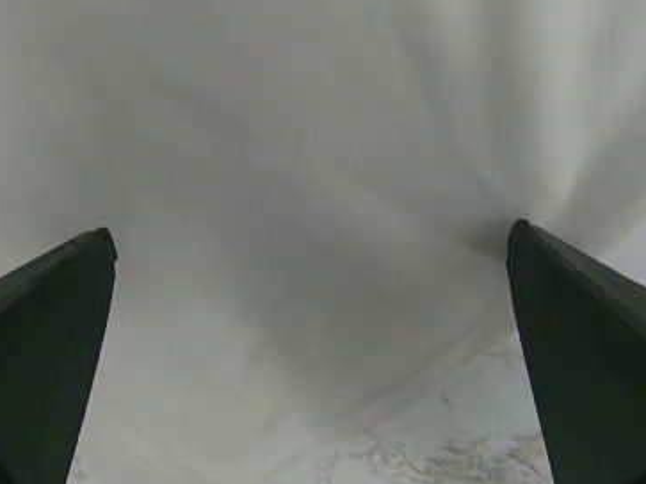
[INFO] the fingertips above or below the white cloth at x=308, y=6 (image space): below
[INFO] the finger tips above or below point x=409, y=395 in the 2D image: above
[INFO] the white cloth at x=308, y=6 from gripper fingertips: 5.0 cm
